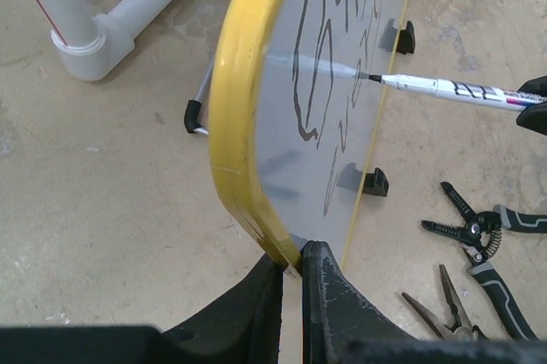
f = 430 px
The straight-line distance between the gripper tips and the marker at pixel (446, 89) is 12.2 centimetres.
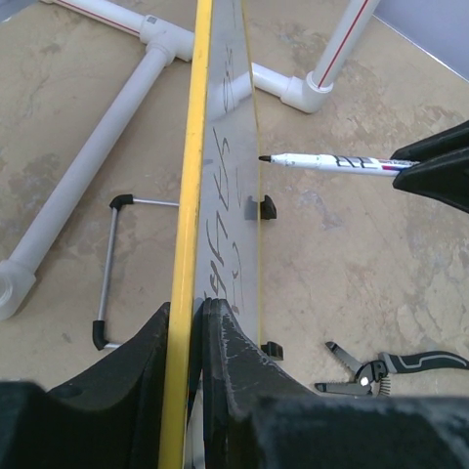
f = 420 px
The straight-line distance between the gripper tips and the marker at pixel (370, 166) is 15.3 centimetres.
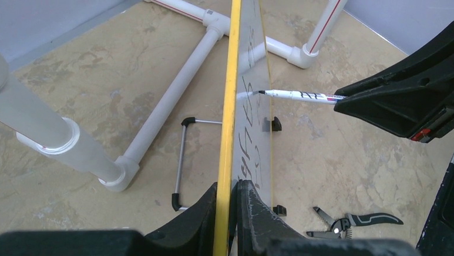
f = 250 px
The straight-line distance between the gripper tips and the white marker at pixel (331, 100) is 16.4 centimetres.
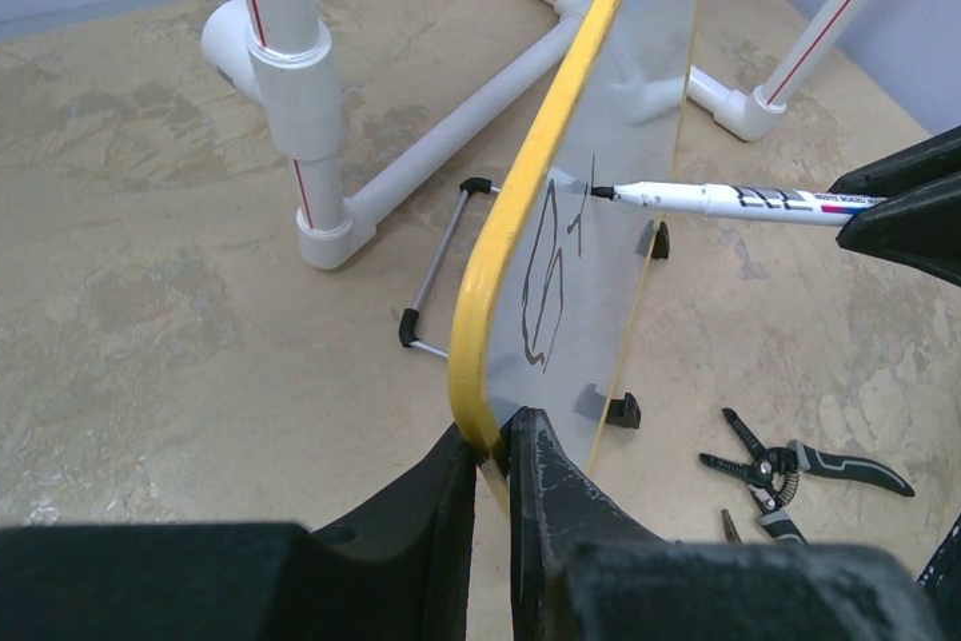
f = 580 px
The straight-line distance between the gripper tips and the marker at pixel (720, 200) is 9.0 centimetres.
